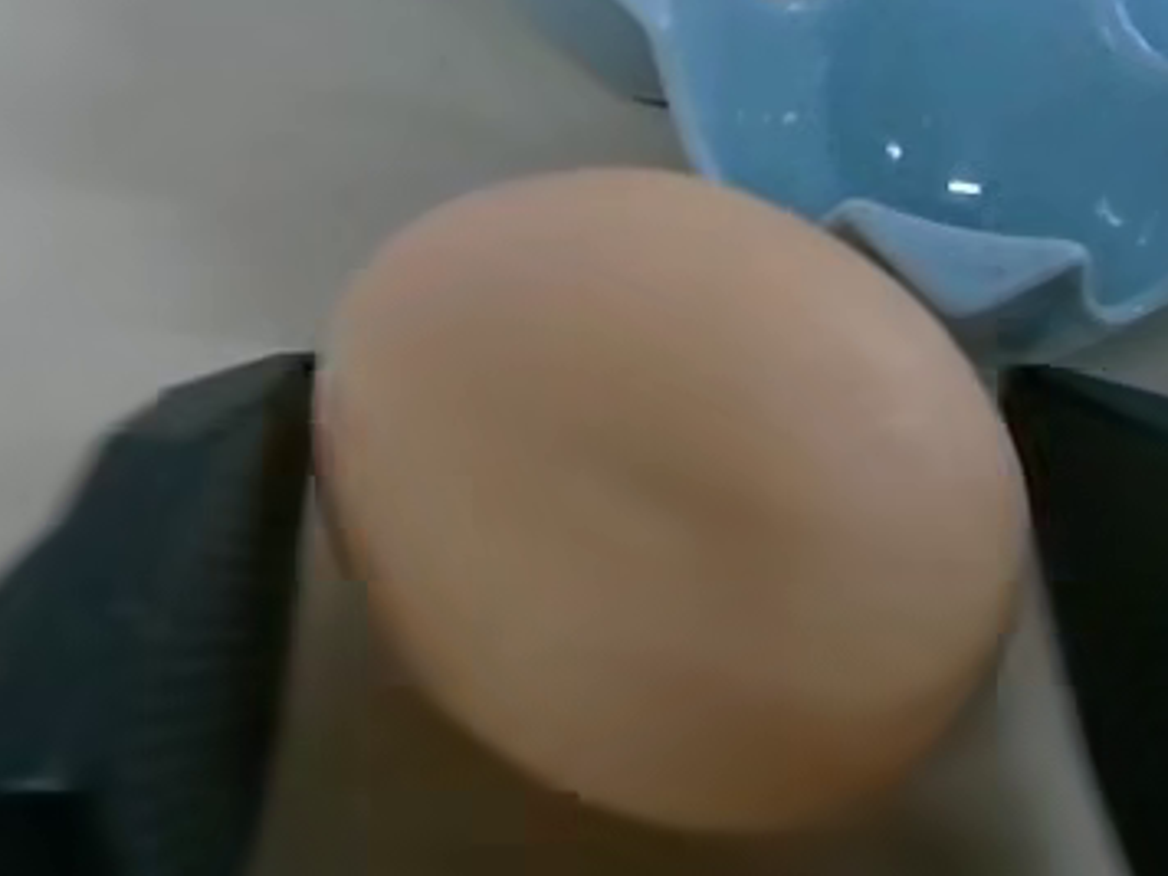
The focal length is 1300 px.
Question: How far off is the cup from whoever took this picture (centimetres)? Answer in a sentence.
Answer: The cup sits about 11.8 cm away.

Question: What's the minimum gripper opening that fits around the loose egg (centimetres)? Tell me briefly.
Answer: 4.7 cm

Question: Need depth of the loose egg from the camera. (Unit: centimetres) Tell me briefly.
Answer: 7.5 cm from the camera.

